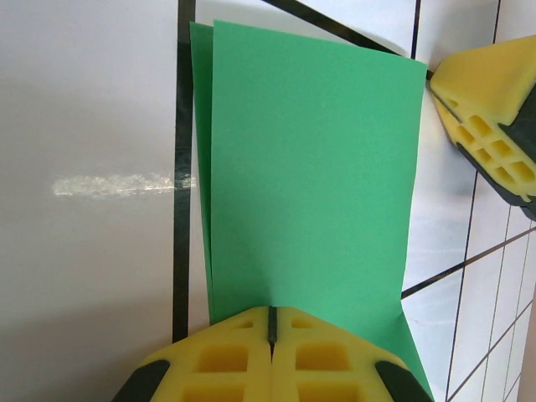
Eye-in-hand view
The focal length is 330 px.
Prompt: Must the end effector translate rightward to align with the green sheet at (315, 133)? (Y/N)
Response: Y

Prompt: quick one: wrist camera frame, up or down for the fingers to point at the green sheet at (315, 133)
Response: Needs to go up.

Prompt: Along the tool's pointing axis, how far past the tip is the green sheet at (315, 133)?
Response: 2.4 cm in the pointing direction.

